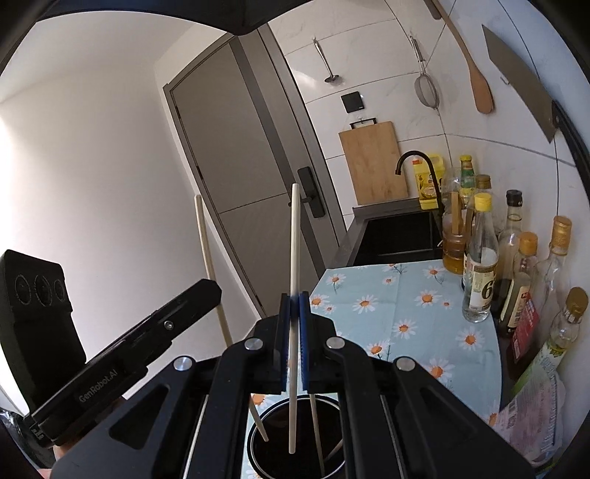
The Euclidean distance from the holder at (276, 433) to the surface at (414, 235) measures 989 mm.
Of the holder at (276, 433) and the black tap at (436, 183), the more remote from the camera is the black tap.
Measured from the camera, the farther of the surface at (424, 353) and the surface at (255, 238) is the surface at (255, 238).
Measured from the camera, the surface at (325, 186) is 1139 mm away.
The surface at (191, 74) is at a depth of 1088 mm.
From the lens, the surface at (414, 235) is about 942 mm away.
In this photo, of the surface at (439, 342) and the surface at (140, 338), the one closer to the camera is the surface at (140, 338).
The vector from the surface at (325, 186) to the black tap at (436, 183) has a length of 563 mm.
